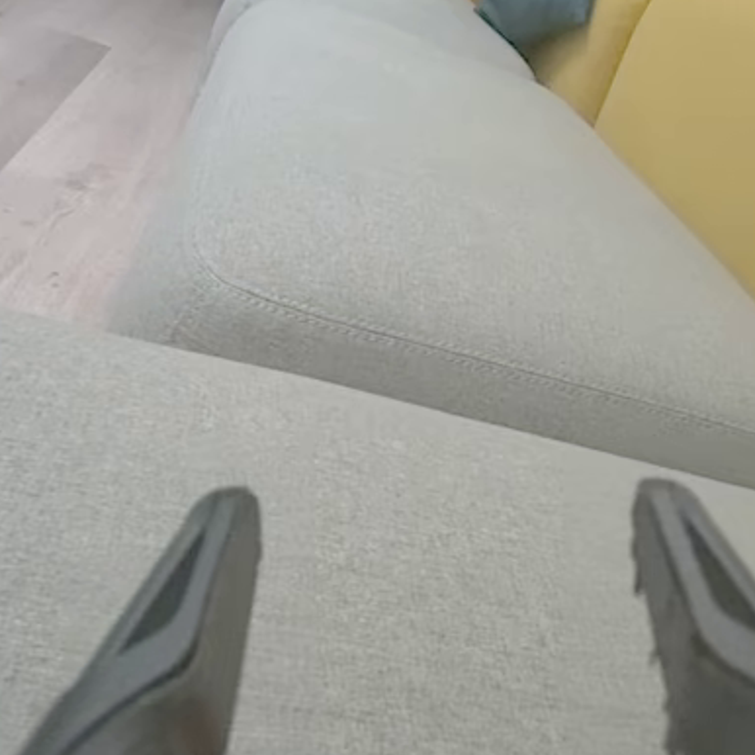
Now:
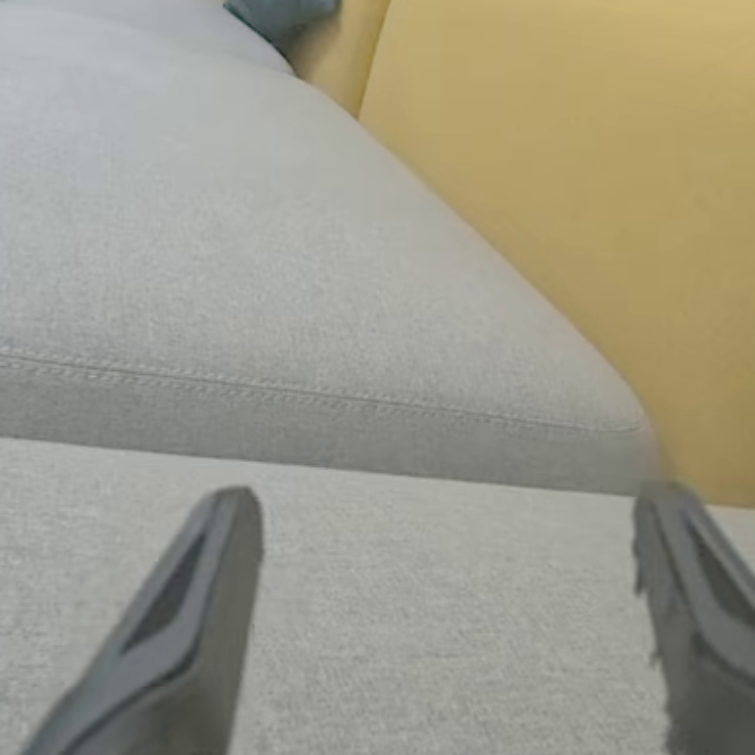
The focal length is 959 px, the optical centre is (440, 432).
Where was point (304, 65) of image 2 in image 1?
[545, 72]
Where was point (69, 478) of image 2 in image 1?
[376, 416]
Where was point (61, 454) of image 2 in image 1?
[366, 397]
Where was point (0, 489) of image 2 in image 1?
[327, 417]
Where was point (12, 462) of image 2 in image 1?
[332, 397]
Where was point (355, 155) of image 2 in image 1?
[595, 165]
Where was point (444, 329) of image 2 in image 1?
[677, 336]
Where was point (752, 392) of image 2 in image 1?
out of view
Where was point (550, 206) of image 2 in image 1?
out of view
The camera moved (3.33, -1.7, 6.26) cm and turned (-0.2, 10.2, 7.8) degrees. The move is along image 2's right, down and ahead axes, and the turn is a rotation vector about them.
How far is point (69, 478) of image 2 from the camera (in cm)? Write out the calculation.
Match in image 1: (376, 416)
Lens distortion: small
Corrected for the turn = (376, 416) rotated by (0.2, -10.2, -7.8) degrees = (199, 433)
Shift in x = 199 - 69 = 130 px
Pixels from centre = 199 - 440 = -241 px
Depth = (focal length * move right - pixels from centre * move ahead) / shift = (959 * 3.33 - (-241) * 6.26) / 130 = (3193.47 - (-1508.66)) / 130 = 4702.13 / 130 = 36.2 cm
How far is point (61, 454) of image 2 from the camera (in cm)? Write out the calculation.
Match in image 1: (366, 397)
Lens distortion: small
Corrected for the turn = (366, 397) rotated by (0.2, -10.2, -7.8) degrees = (186, 415)
Shift in x = 186 - 61 = 125 px
Pixels from centre = 186 - 440 = -254 px
Depth = (focal length * move right - pixels from centre * move ahead) / shift = (959 * 3.33 - (-254) * 6.26) / 125 = (3193.47 - (-1590.04)) / 125 = 4783.51 / 125 = 38.3 cm
